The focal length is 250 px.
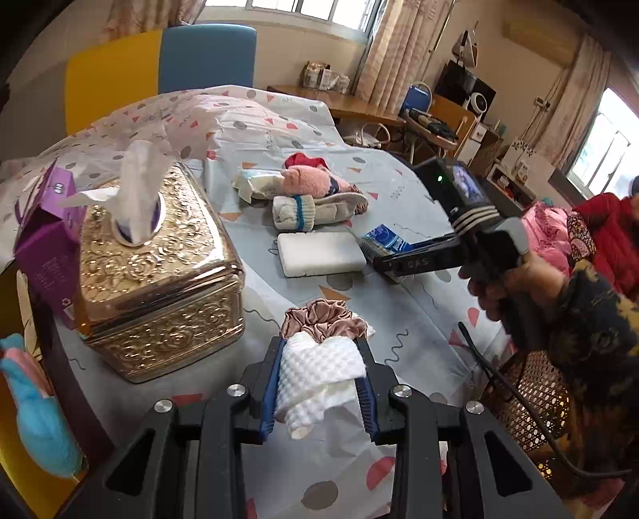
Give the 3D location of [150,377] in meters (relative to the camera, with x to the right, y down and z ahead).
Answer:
(-0.143, 0.084, 0.162)

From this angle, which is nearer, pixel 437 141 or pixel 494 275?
pixel 494 275

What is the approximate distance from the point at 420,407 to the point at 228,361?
178 millimetres

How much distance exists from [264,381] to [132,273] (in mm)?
105

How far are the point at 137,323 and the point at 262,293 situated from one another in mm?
125

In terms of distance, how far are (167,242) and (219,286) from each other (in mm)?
46

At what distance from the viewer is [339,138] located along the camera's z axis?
73.1 centimetres

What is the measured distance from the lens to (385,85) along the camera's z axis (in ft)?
3.544

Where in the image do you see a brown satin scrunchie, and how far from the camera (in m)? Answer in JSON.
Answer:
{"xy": [322, 317], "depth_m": 0.131}

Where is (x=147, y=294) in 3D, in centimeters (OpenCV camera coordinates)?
(-9.6, 0.9, 11.5)

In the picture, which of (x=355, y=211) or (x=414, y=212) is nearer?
(x=355, y=211)

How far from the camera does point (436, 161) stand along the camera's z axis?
18.6 cm

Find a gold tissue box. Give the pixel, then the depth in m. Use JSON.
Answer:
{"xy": [154, 264], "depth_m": 0.124}

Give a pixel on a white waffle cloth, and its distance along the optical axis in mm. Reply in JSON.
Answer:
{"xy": [320, 369], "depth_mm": 90}

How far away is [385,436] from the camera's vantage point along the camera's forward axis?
0.197 feet

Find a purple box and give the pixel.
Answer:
[42, 236]

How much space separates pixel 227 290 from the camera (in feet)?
0.497

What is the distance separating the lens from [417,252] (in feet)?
0.735

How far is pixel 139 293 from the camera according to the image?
4.42 inches

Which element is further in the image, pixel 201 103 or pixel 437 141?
pixel 437 141

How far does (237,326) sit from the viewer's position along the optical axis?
0.194 metres

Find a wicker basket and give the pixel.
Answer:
(535, 391)
